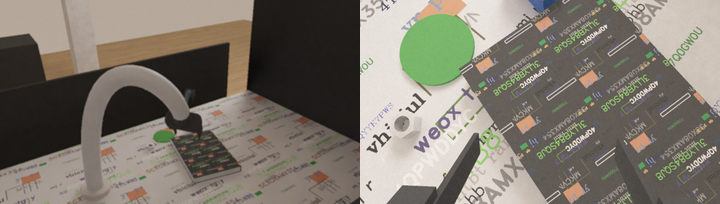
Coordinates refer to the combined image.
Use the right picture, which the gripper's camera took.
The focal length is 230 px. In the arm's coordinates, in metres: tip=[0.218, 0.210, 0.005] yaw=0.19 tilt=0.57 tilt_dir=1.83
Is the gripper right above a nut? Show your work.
Nut: at (399, 121)
Going straight down, the gripper lands at: (550, 147)
Error right in the picture ≈ -0.161 m
Error up in the picture ≈ 0.023 m
Picture right, in the arm's axes = (cos(yaw), sin(yaw)) = (cos(0.19), sin(0.19)) = (0.982, 0.189)
Picture up, in the arm's axes = (-sin(yaw), cos(yaw)) = (-0.189, 0.982)
Move = error right × picture right + error up × picture up = -0.161 × (0.982, 0.189) + 0.023 × (-0.189, 0.982) = (-0.162, -0.008) m
Target = tip + move = (0.218, 0.210) + (-0.162, -0.008) = (0.056, 0.202) m
Length of the move = √((-0.162)² + (-0.008)²) = 0.162 m
Lined up (within 0.02 m)? 0.162 ≥ 0.02, so no
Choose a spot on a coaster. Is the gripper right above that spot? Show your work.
Coaster: at (436, 49)
Going straight down, the gripper lands at: (550, 147)
Error right in the picture ≈ -0.132 m
Error up in the picture ≈ 0.106 m
Picture right, in the arm's axes = (cos(yaw), sin(yaw)) = (cos(0.19), sin(0.19)) = (0.982, 0.189)
Picture up, in the arm's axes = (-sin(yaw), cos(yaw)) = (-0.189, 0.982)
Move = error right × picture right + error up × picture up = -0.132 × (0.982, 0.189) + 0.106 × (-0.189, 0.982) = (-0.150, 0.079) m
Target = tip + move = (0.218, 0.210) + (-0.150, 0.079) = (0.068, 0.289) m
Length of the move = √((-0.150)² + 0.079²) = 0.170 m
Lined up (within 0.02 m)? 0.170 ≥ 0.02, so no
